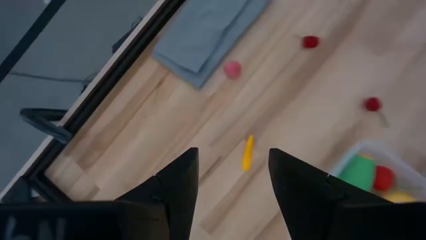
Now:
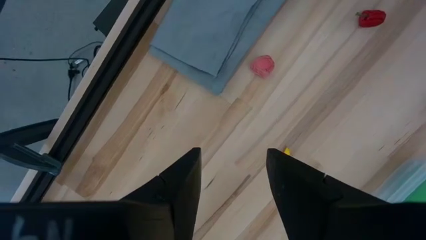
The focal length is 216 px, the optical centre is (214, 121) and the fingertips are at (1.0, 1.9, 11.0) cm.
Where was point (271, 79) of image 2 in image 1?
[239, 80]
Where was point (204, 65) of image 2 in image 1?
[190, 65]
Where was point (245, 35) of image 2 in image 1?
[223, 45]
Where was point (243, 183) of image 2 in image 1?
[215, 163]
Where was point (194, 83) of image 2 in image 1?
[181, 79]
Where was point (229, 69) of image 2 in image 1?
[208, 69]
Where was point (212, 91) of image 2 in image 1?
[195, 86]
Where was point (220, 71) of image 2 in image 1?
[201, 70]
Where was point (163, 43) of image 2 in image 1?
[163, 49]
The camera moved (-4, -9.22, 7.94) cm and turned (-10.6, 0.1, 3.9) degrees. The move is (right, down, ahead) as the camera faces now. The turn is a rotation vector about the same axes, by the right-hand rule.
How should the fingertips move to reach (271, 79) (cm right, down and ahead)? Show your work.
In image 1: (239, 80)
Lens distortion: small
Without the rotation = (239, 80) rotated by (10.6, -0.1, -3.9) degrees = (236, 35)
Shift in y = 35 - 79 = -44 px
Pixels from centre = 35 - 121 = -86 px
Depth = (focal length * move down - pixels from centre * move ahead) / shift = (216 * (-9.22) - (-86) * 7.94) / (-44) = (-1991.52 - (-682.84)) / (-44) = -1308.68 / (-44) = 29.7 cm
Right of the camera = (x - centre x) * depth / focal length = (271 - 214) * 29.7 / 216 = 7.8 cm
Down from the camera = (y - centre y) * depth / focal length = (79 - 121) * 29.7 / 216 = -5.8 cm
From the fingertips = (right, down, depth) - fingertips = (7.8, -5.8, 29.7) - (1.0, 1.9, 11.0) = (6.8, -7.7, 18.7) cm
Between the fingers? no
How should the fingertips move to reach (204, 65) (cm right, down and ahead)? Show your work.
In image 1: (190, 65)
Lens distortion: small
Without the rotation = (190, 65) rotated by (10.6, -0.1, -3.9) degrees = (183, 22)
Shift in y = 22 - 65 = -43 px
Pixels from centre = 22 - 121 = -99 px
Depth = (focal length * move down - pixels from centre * move ahead) / shift = (216 * (-9.22) - (-99) * 7.94) / (-43) = (-1991.52 - (-786.06)) / (-43) = -1205.46 / (-43) = 28.0 cm
Right of the camera = (x - centre x) * depth / focal length = (204 - 214) * 28.0 / 216 = -1.3 cm
Down from the camera = (y - centre y) * depth / focal length = (65 - 121) * 28.0 / 216 = -7.3 cm
From the fingertips = (right, down, depth) - fingertips = (-1.3, -7.3, 28.0) - (1.0, 1.9, 11.0) = (-2.3, -9.2, 17.0) cm
Between the fingers? no
